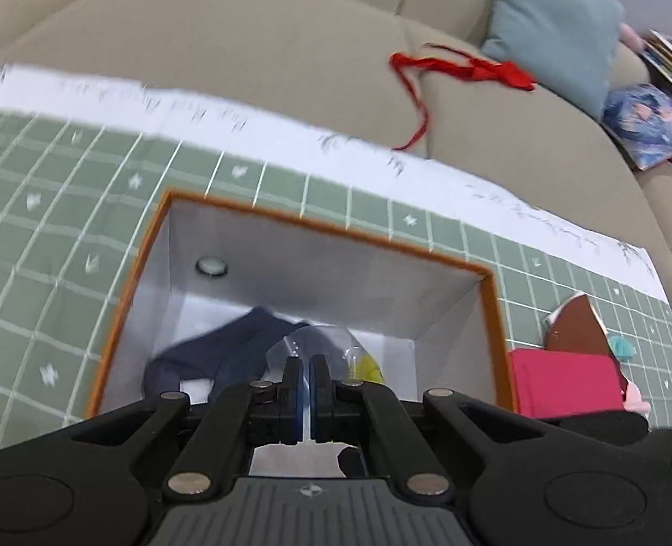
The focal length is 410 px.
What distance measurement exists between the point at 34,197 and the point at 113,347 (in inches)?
9.62

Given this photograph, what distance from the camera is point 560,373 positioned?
22.2 centimetres

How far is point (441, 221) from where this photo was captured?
1.463ft

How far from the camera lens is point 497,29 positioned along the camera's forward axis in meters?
0.828

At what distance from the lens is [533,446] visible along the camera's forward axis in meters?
0.067

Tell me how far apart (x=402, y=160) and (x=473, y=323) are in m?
0.285

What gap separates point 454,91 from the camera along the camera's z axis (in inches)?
25.69

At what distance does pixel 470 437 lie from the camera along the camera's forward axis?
0.074m

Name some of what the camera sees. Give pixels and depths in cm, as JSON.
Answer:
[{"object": "beige sofa", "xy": [254, 31], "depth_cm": 58.0}, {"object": "red ribbon", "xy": [461, 69], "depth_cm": 67.4}, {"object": "dark blue garment", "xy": [227, 357], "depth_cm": 26.2}, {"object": "green checked tablecloth", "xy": [9, 210], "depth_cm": 27.3}, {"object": "light blue cushion", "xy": [554, 14], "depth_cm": 78.7}]

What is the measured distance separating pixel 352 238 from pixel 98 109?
0.352 metres

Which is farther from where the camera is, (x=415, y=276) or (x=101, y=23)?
(x=101, y=23)

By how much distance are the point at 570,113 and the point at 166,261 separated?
1.003 metres

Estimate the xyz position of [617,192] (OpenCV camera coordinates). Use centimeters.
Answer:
(62.6, -17.2, 72.7)

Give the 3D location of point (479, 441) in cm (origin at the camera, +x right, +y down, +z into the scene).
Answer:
(2.9, 3.3, 7.2)

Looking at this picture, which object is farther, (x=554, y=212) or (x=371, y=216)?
(x=554, y=212)

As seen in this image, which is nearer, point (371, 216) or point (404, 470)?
point (404, 470)

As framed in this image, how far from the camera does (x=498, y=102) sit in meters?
0.686

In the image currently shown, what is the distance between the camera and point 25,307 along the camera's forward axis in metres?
0.240
